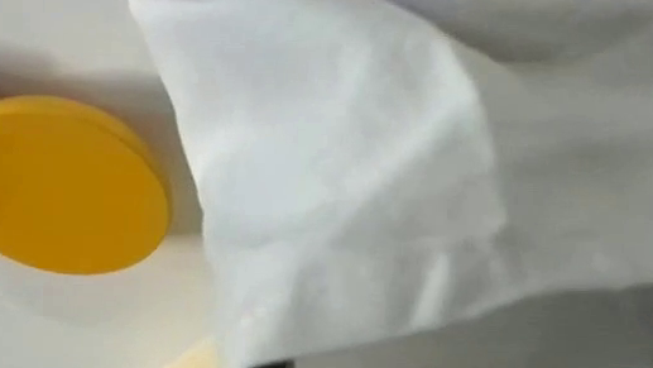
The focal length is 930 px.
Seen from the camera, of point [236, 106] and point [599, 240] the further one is point [236, 106].
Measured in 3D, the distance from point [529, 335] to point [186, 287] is 18.1 centimeters.
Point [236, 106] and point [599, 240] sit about 8.1 centimeters from each other.
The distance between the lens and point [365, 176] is 16.1 centimeters.
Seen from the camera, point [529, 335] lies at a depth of 20.6 centimeters.
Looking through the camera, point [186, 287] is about 35.7 centimeters away.
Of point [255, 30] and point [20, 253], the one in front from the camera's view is point [255, 30].
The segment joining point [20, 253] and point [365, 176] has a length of 19.0 centimeters.
